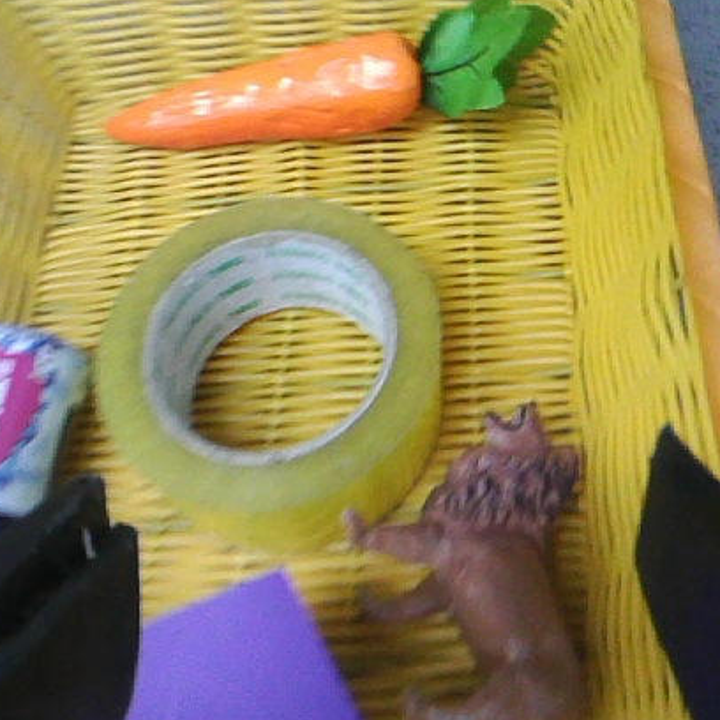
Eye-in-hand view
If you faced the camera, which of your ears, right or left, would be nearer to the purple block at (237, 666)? right
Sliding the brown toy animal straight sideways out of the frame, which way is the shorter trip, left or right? right
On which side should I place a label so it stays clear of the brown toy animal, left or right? left
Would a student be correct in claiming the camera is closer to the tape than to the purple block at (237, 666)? no
